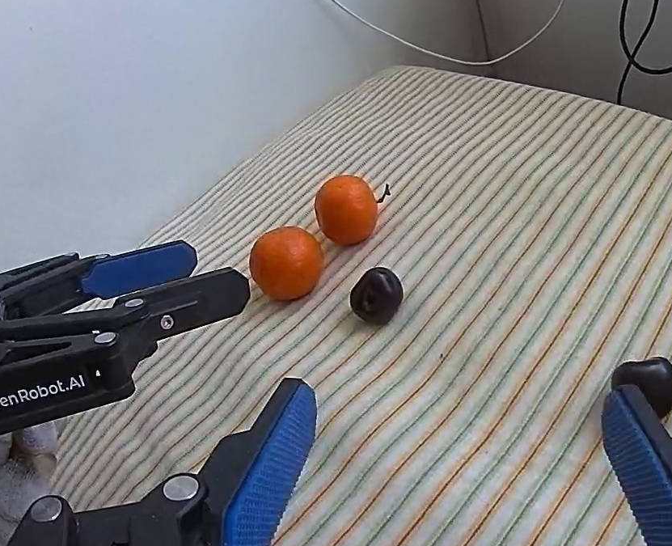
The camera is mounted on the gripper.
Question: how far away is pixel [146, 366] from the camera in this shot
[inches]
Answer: 10.4 inches.

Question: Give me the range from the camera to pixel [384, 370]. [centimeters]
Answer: 21.1 centimeters.

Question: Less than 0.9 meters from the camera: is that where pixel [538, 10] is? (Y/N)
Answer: Y.

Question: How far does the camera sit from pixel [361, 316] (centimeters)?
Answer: 22.7 centimeters.

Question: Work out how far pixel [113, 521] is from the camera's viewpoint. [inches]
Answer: 2.9 inches.

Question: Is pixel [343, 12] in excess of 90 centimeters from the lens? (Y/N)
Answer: N.

